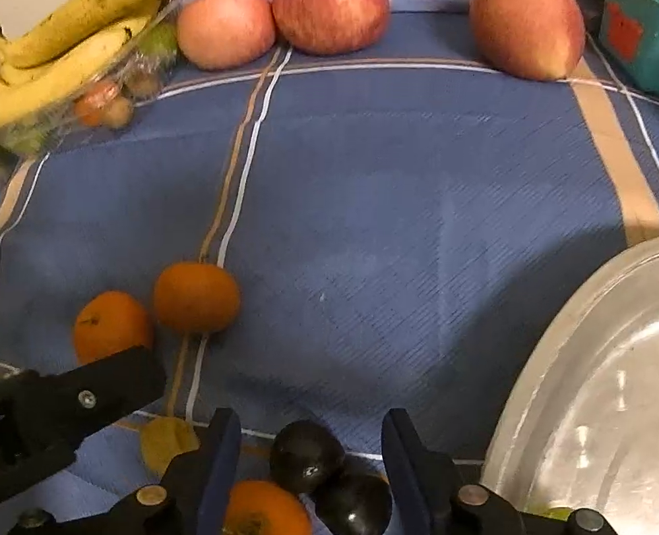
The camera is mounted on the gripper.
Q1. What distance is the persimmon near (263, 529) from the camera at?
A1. Approximately 10.7 cm

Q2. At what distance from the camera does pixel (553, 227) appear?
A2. Approximately 16.3 cm

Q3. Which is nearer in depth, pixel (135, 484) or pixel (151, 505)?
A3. Pixel (151, 505)

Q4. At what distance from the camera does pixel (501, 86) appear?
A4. Approximately 21.3 cm

